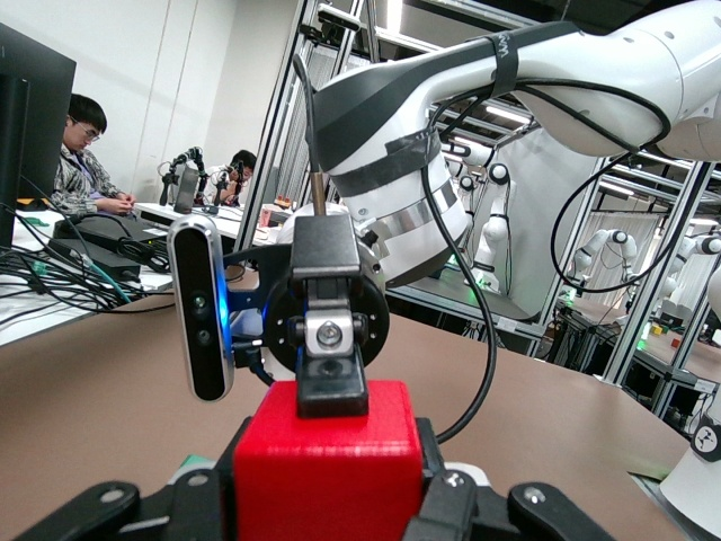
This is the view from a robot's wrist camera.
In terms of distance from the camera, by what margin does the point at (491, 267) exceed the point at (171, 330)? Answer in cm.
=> Something like 183.2 cm.
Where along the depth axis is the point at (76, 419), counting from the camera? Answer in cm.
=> 46.1 cm or so.
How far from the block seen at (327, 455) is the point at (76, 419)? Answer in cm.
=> 47.9 cm or so.
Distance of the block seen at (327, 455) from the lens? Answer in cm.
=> I'd say 10.2 cm.
